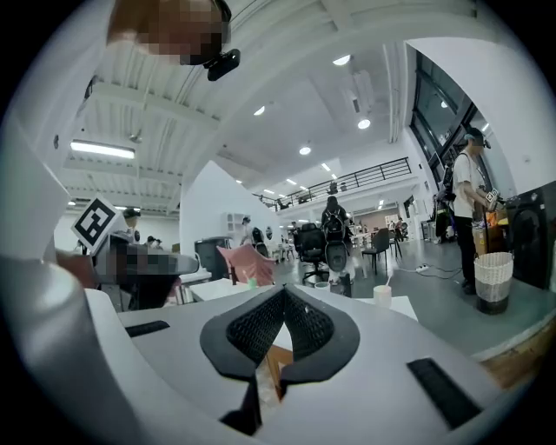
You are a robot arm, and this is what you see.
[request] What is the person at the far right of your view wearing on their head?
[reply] A dark cap or headgear
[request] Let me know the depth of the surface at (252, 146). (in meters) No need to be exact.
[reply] 5.8 m
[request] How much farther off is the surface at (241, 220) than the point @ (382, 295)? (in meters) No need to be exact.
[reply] 3.7 m
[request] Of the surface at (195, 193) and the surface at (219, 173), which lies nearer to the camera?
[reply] the surface at (195, 193)
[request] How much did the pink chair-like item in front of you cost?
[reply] I can't tell its price from a photo.
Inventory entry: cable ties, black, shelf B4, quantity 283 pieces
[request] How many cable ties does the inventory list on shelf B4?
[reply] 283 pieces
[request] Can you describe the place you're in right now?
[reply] I'm in a large, bright indoor space with a high white ceiling, round lights and an upper level with a railing. My gripper is over a pale surface in front of me, and there are chairs and several people around the room. Tall dark-framed windows run along the right side.
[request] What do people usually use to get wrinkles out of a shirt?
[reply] An iron or a steamer
